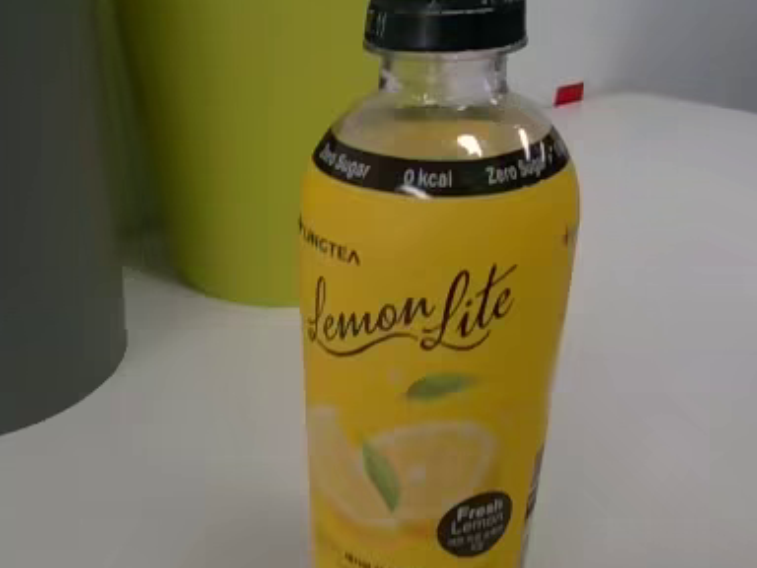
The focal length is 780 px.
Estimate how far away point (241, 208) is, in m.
0.417
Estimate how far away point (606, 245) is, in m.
0.497
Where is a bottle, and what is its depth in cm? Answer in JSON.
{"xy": [436, 245], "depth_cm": 14.9}
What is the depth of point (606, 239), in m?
0.502
